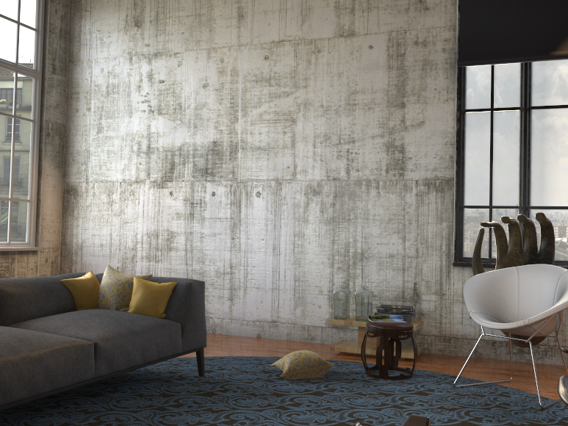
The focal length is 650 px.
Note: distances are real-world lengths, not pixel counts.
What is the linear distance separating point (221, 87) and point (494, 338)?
4276mm

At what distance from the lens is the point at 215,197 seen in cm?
798

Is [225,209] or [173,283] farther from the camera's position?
[225,209]

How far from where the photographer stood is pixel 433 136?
7.04m

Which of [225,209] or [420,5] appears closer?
[420,5]

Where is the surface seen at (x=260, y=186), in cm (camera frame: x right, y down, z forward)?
(-28, -32, 776)

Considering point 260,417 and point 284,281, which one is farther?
point 284,281

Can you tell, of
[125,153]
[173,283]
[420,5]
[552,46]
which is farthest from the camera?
[125,153]

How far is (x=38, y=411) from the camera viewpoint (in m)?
4.34

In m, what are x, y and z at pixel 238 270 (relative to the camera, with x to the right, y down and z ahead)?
(-0.55, 0.69, 7.82)

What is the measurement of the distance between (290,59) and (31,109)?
3.44 meters

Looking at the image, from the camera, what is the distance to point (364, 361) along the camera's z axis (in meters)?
5.87

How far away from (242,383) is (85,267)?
4.07 meters

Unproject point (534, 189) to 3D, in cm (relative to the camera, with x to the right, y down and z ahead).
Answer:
(259, -24, 674)

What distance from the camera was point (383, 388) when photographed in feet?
17.4

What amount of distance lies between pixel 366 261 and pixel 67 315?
3.55m

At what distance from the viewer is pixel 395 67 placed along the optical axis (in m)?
7.22

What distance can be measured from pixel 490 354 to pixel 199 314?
3.20 meters

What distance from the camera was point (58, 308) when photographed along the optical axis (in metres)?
5.05

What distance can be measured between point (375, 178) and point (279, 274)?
5.20 ft

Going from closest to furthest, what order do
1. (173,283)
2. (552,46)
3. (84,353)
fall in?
(84,353), (173,283), (552,46)

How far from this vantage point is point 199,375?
5.54 metres

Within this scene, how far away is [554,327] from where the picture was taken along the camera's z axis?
515 centimetres
